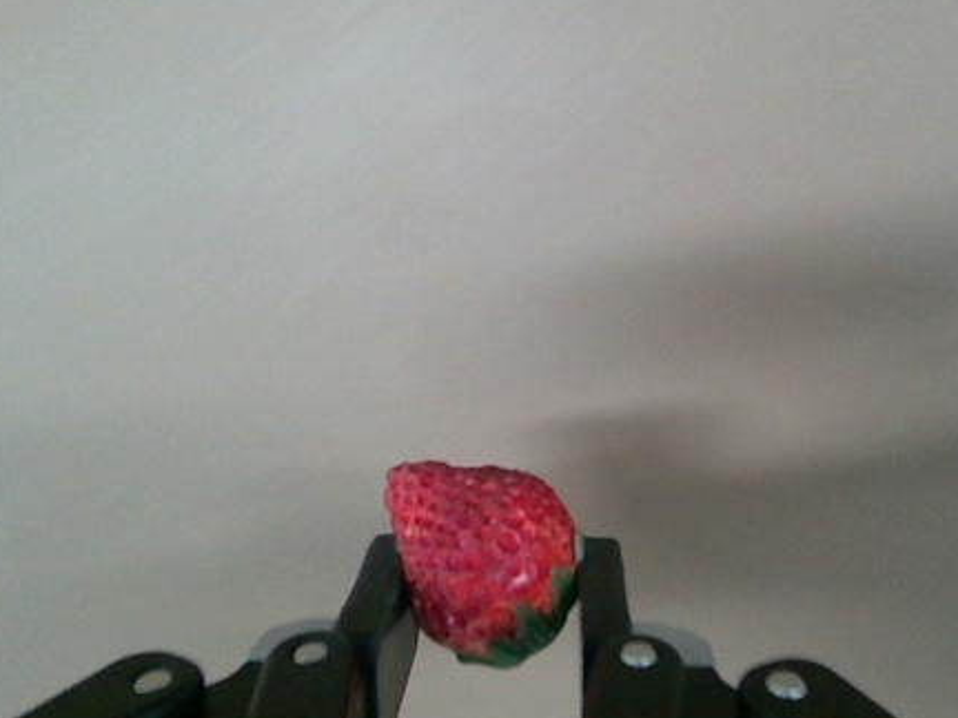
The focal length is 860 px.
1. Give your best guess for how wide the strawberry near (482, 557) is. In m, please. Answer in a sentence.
To grasp the strawberry near (482, 557), the gripper must open about 0.029 m.
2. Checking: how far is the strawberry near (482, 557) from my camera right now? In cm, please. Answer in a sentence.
The distance between the lens and the strawberry near (482, 557) is 13.5 cm.
